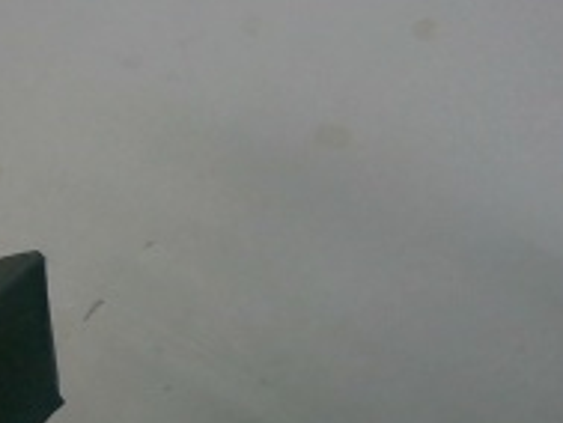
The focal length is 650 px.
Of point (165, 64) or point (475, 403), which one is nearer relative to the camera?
point (475, 403)

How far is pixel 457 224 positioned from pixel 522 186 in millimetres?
19

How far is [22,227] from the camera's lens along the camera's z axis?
0.514 ft

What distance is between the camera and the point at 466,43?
173mm

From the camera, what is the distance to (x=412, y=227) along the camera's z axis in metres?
0.148

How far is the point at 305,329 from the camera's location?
0.138 meters

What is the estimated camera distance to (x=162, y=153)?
0.538ft

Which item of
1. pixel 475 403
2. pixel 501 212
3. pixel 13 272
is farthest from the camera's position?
pixel 501 212

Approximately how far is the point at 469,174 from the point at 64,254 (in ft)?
0.319

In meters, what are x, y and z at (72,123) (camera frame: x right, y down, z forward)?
(-0.054, -0.023, 0.171)

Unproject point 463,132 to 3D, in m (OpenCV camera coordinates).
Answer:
(0.045, -0.019, 0.159)

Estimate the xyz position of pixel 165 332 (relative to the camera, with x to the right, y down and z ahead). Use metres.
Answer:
(-0.025, 0.026, 0.140)

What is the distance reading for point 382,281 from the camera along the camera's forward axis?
14.2 centimetres

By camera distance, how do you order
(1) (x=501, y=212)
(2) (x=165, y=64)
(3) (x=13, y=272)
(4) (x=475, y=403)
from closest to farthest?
(3) (x=13, y=272)
(4) (x=475, y=403)
(1) (x=501, y=212)
(2) (x=165, y=64)

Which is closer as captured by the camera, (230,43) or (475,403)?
(475,403)

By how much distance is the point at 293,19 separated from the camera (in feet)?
0.600

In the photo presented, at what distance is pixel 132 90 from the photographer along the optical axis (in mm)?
175

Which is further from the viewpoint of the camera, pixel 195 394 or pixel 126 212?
pixel 126 212

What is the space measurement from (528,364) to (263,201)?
2.71 inches

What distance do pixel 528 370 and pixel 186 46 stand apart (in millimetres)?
121

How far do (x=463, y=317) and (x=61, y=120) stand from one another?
0.113 m

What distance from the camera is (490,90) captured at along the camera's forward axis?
16.5cm
